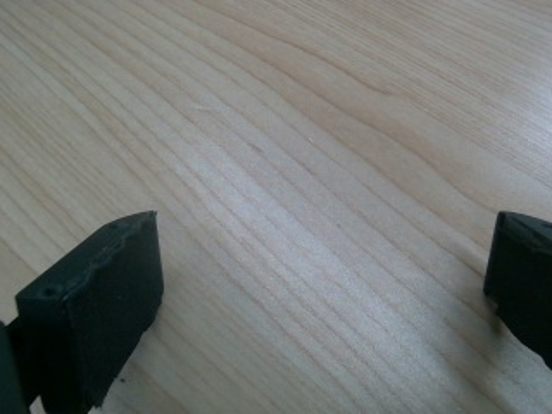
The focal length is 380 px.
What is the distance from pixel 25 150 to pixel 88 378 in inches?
3.90

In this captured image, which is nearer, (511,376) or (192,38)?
(511,376)

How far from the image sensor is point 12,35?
159 mm

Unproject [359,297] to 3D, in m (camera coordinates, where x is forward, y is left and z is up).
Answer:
(0.101, -0.023, -0.025)

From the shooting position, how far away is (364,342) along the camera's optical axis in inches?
3.76

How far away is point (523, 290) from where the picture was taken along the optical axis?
7.4cm

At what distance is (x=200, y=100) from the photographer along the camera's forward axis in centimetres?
13.7

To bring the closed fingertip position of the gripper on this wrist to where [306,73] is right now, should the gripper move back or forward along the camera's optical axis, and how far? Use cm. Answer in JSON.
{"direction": "forward", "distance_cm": 2.9}

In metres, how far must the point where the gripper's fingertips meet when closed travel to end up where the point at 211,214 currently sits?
0.03

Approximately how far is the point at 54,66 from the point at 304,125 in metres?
0.10

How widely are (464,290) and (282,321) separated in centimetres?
5.1

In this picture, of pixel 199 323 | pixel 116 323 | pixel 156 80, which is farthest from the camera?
pixel 156 80

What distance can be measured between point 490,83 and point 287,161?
8.2 cm

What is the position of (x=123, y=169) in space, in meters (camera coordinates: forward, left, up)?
(0.125, 0.050, 0.012)

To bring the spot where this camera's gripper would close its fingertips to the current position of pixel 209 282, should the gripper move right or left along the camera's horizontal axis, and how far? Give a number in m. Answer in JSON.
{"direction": "left", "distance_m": 0.032}

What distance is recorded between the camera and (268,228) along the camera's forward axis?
112 mm

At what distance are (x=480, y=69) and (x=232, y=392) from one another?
0.454 feet

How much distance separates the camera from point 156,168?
125 millimetres

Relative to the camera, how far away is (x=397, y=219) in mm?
111

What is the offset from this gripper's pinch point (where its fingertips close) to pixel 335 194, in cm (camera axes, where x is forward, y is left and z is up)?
(0.4, -0.5, 1.0)

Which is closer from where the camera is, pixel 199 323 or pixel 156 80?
pixel 199 323

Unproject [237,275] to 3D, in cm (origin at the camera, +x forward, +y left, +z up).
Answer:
(10.6, 1.1, -1.9)

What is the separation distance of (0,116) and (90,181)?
0.05 metres

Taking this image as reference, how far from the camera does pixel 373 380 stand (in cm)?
9.1

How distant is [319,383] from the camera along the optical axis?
0.301 ft

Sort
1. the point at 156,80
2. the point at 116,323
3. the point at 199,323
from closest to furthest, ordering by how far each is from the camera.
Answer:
the point at 116,323
the point at 199,323
the point at 156,80

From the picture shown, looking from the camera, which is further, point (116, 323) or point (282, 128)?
point (282, 128)
